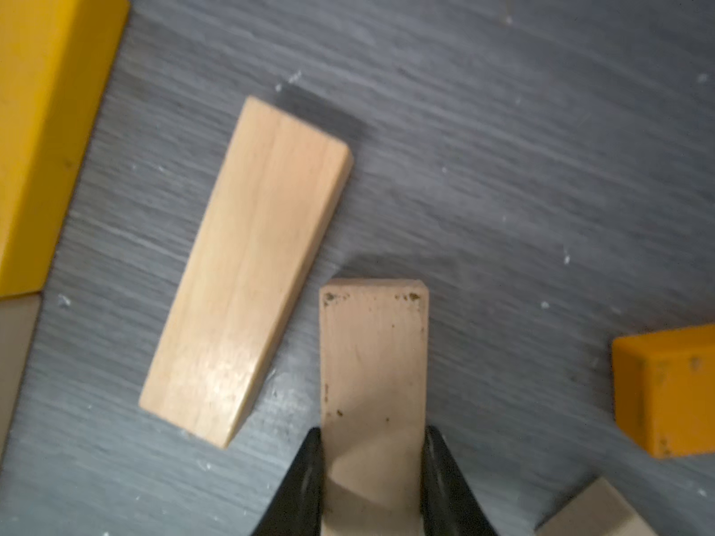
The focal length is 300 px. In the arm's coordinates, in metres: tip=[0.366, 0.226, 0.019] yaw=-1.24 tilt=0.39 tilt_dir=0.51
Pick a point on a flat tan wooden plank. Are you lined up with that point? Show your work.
Flat tan wooden plank: pixel (373, 372)
Where the gripper would land: (380, 440)
Offset right in the picture ≈ 0.000 m
Offset up in the picture ≈ 0.027 m
Picture right, in the arm's axes = (cos(yaw), sin(yaw)) = (cos(-1.24), sin(-1.24)) = (0.325, -0.946)
Picture up, in the arm's axes = (-sin(yaw), cos(yaw)) = (0.946, 0.325)
Move = offset right × picture right + offset up × picture up = 0.000 × (0.325, -0.946) + 0.027 × (0.946, 0.325) = (0.026, 0.009) m
Goal = tip + move = (0.366, 0.226) + (0.026, 0.009) = (0.392, 0.235) m
Length of the move = √(0.026² + 0.009²) = 0.028 m
Lined up (within 0.02 m)? 0.028 ≥ 0.02, so no
